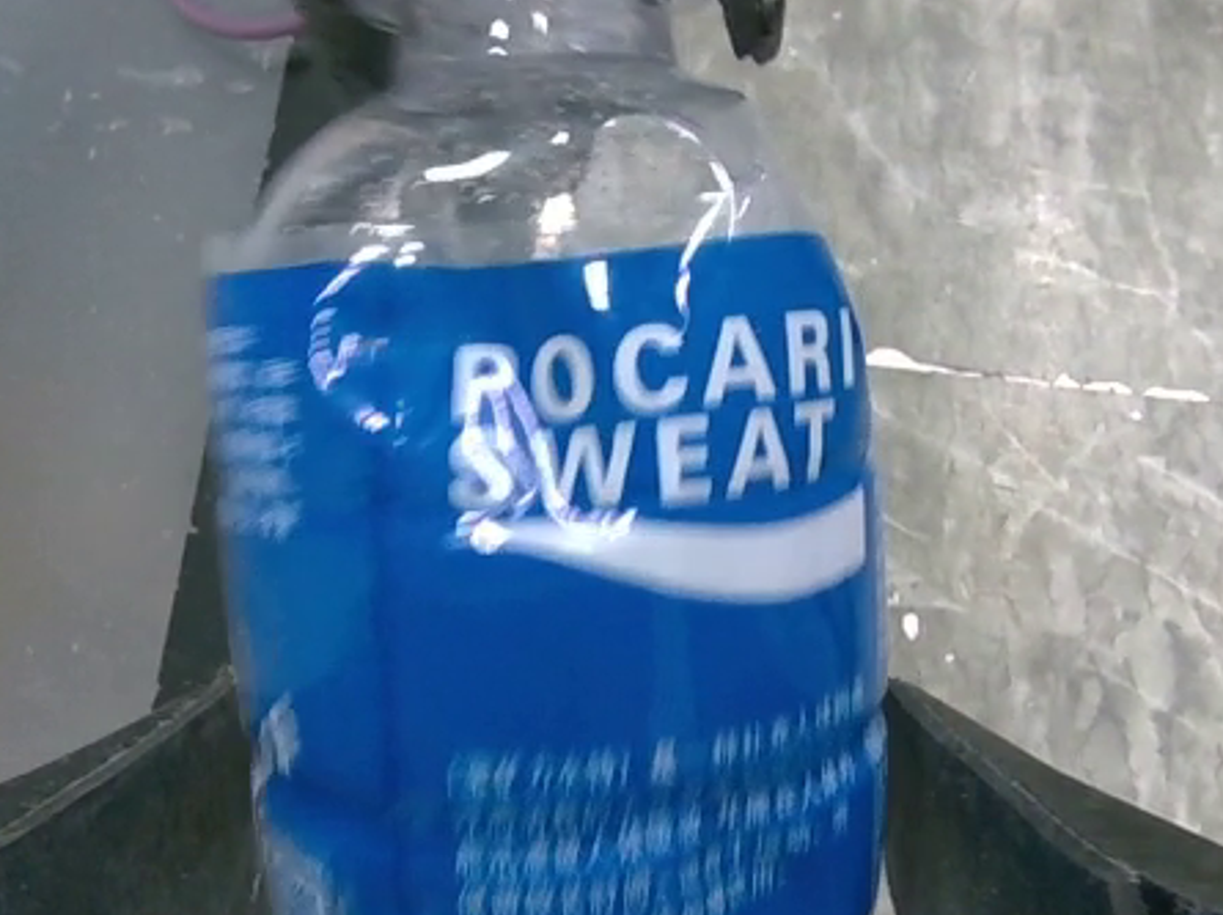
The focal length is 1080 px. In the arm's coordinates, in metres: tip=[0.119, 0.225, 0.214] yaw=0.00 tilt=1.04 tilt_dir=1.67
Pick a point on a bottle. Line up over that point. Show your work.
Bottle: pixel (540, 377)
Spot straight below the gripper: (561, 705)
Error right in the picture ~ 0.014 m
Error up in the picture ~ 0.022 m
Picture right, in the arm's axes = (cos(yaw), sin(yaw)) = (cos(0.00), sin(0.00)) = (1.000, 0.000)
Picture up, in the arm's axes = (-sin(yaw), cos(yaw)) = (0.000, 1.000)
Move = error right * picture right + error up * picture up = 0.014 * (1.000, 0.000) + 0.022 * (0.000, 1.000) = (0.014, 0.022) m
New position = tip + move = (0.119, 0.225) + (0.014, 0.022) = (0.133, 0.247) m
Distance to move = sqrt(0.014**2 + 0.022**2) = 0.026 m
Lined up to begin with (within 0.02 m)? 0.026 >= 0.02, so no
